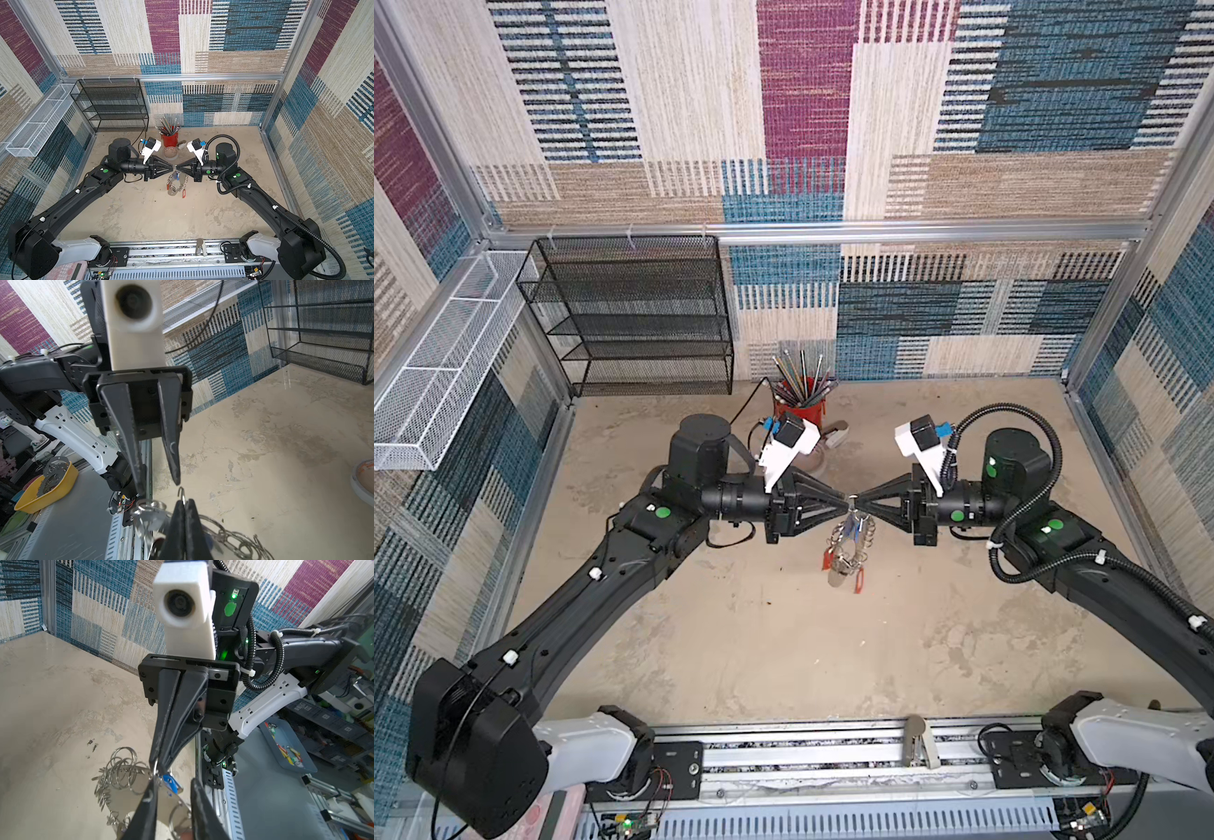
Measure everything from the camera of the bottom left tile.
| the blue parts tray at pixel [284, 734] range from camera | 91.9 centimetres |
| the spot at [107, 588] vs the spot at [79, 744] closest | the spot at [79, 744] |
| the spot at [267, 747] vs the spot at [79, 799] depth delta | 47.3 centimetres |
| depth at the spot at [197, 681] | 13.7 centimetres |
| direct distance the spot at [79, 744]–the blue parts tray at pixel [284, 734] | 96.9 centimetres |
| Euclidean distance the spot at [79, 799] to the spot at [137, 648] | 55.5 centimetres |
